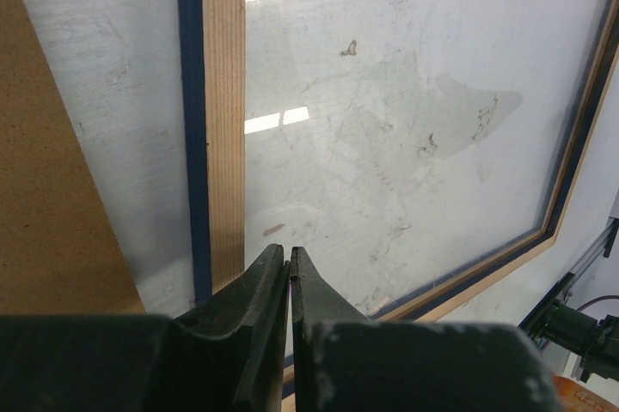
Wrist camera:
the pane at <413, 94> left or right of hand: right
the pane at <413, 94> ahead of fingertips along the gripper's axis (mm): 106
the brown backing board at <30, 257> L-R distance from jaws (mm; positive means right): -80
